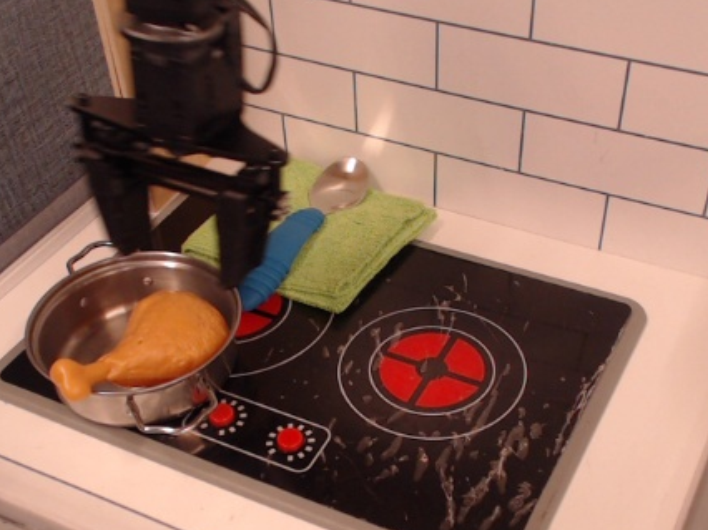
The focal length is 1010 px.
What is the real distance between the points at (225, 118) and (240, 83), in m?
0.02
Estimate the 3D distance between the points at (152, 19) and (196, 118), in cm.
4.2
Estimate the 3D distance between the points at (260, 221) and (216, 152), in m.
0.04
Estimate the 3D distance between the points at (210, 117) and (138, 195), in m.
0.06
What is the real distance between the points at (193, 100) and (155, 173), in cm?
4.6
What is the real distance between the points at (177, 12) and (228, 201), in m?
0.08
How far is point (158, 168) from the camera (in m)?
0.43
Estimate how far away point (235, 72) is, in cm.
42.9
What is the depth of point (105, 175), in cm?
43.6
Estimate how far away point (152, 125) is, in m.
0.42
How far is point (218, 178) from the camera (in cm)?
43.1
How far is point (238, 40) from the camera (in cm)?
42.4
